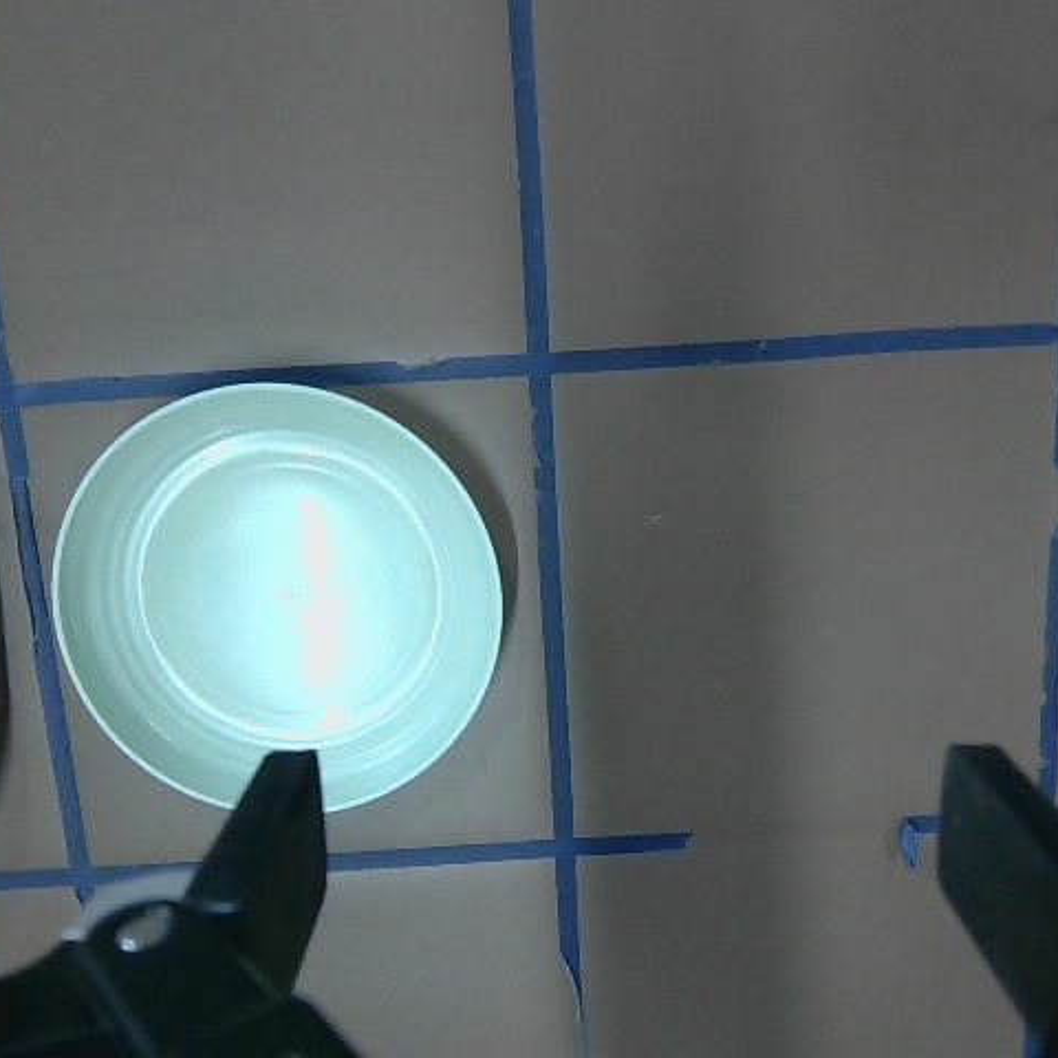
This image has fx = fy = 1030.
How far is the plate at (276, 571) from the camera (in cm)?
45.7
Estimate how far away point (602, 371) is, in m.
0.460
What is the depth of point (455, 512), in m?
0.458
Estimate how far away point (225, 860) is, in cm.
11.4
